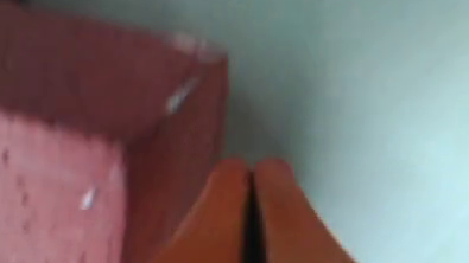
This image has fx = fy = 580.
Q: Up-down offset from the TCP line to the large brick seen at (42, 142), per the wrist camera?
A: up: 1.7 centimeters
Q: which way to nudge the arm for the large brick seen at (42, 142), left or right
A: left
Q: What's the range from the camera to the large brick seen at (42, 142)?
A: 11.0 centimeters
